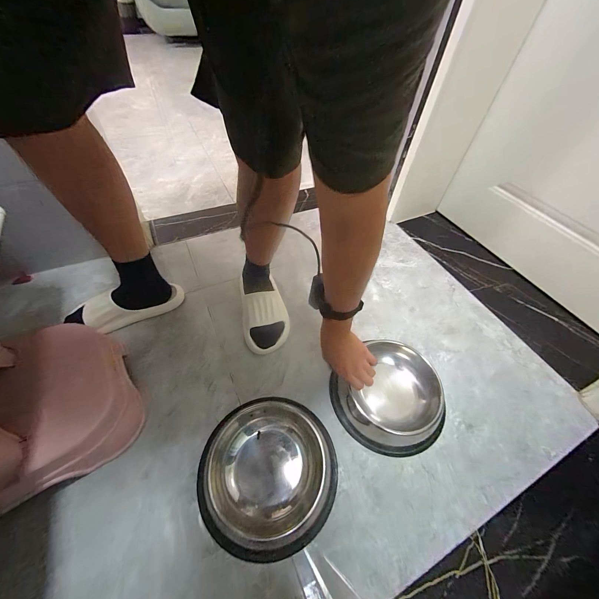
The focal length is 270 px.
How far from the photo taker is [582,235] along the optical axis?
2.343 ft

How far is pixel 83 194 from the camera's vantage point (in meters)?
0.506

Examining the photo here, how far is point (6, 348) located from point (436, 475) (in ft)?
3.074

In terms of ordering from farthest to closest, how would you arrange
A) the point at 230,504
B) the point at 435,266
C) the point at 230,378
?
the point at 435,266 → the point at 230,378 → the point at 230,504

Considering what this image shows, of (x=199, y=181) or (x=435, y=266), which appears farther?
(x=199, y=181)

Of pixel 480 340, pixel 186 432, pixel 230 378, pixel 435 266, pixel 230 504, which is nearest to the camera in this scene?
pixel 230 504

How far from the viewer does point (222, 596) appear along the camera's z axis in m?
0.447

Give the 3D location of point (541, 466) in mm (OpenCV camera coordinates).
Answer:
(512, 353, 562)

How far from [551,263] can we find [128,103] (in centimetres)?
234.3

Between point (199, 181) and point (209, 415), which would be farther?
point (199, 181)

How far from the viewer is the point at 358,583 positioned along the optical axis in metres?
0.461

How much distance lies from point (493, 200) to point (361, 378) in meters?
0.833

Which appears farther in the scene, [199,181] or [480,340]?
[199,181]

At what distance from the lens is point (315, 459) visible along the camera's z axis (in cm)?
52.3

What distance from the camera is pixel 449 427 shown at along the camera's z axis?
2.000ft

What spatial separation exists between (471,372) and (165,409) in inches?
29.92

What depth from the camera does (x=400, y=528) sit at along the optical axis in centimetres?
50.3

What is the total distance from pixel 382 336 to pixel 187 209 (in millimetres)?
940

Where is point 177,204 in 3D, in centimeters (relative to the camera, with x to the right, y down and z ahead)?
(-51.5, -39.9, 113.1)

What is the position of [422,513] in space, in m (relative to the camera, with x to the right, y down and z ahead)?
(0.239, 0.415, 0.517)

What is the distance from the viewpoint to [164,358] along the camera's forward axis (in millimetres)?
678

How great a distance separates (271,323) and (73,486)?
51.0 centimetres

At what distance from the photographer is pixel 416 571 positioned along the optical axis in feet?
1.529
